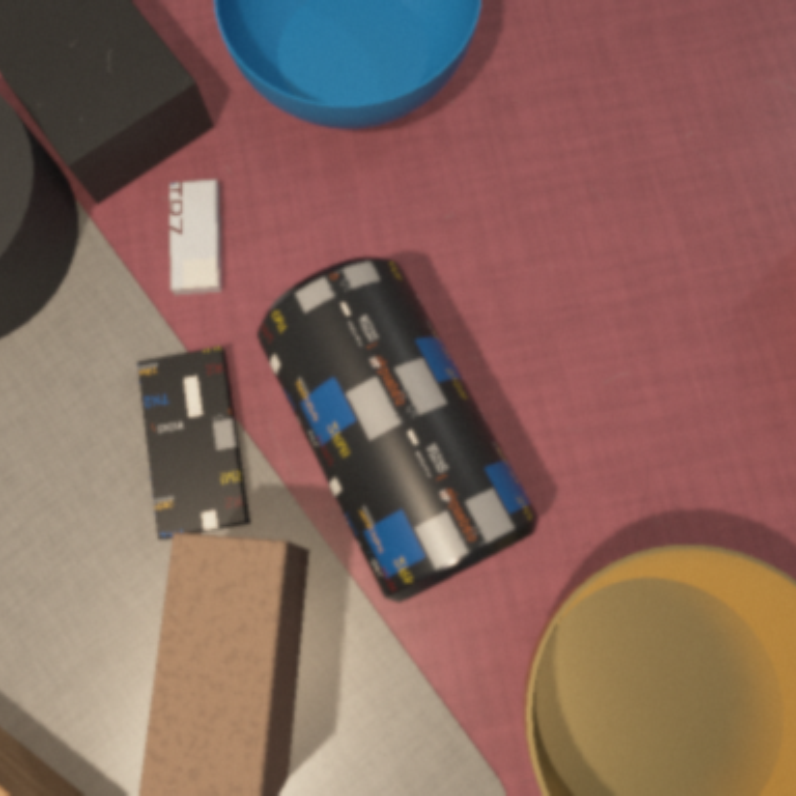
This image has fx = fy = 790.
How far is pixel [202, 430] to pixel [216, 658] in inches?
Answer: roughly 4.3 in
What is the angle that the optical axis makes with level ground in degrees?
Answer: roughly 77 degrees
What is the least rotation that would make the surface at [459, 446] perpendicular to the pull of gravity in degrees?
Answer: roughly 27 degrees
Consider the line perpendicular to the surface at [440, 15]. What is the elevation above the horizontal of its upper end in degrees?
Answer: roughly 43 degrees
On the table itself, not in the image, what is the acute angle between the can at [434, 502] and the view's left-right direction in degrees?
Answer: roughly 63 degrees
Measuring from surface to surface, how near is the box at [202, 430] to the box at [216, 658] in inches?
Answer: roughly 0.2 in
